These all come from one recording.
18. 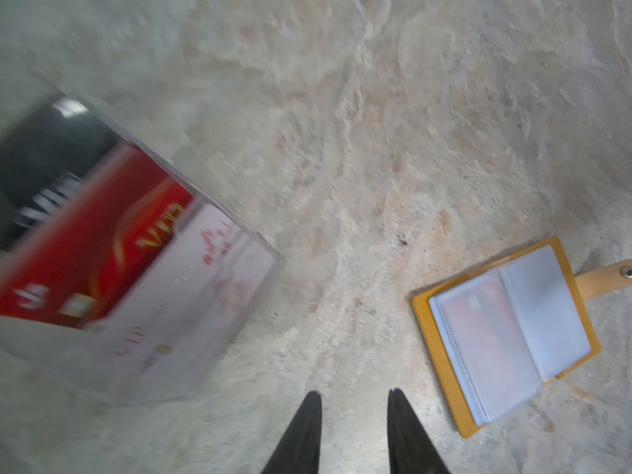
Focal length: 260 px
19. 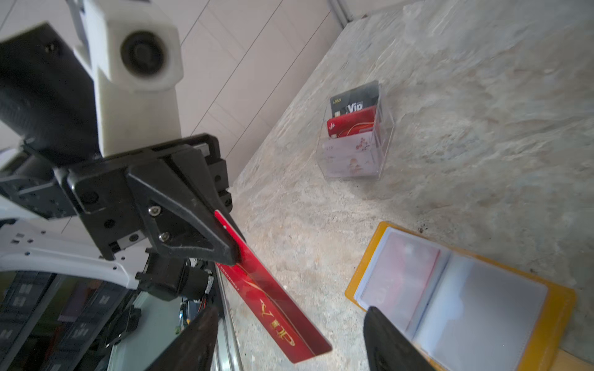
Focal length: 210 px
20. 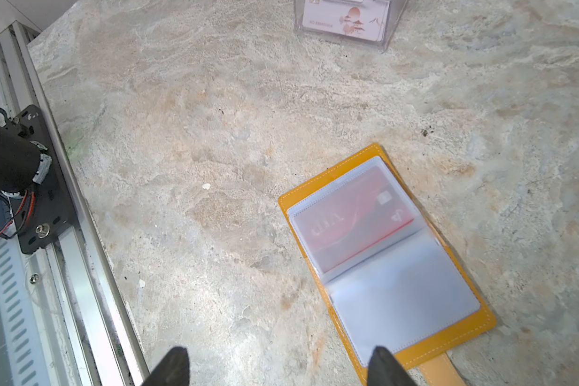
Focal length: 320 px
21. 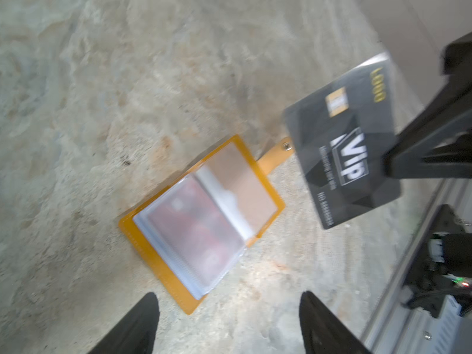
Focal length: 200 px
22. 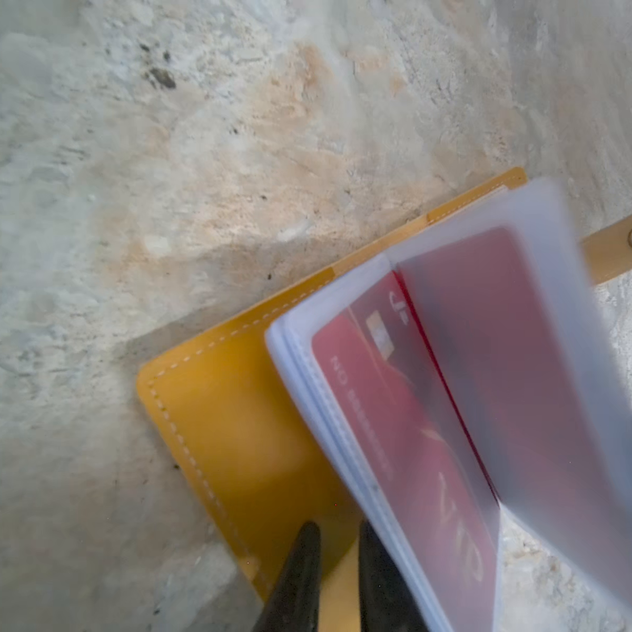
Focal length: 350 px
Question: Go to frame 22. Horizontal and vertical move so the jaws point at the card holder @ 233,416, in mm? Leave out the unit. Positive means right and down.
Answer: (-25, -32)

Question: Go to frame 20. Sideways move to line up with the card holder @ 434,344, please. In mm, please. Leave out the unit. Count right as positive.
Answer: +120

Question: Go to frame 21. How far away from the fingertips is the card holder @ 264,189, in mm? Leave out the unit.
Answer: 164

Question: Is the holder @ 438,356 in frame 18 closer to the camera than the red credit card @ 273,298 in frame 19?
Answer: No

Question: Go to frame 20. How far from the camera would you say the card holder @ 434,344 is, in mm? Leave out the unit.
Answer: 229

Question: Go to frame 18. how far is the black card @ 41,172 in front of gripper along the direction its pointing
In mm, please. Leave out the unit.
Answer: 65

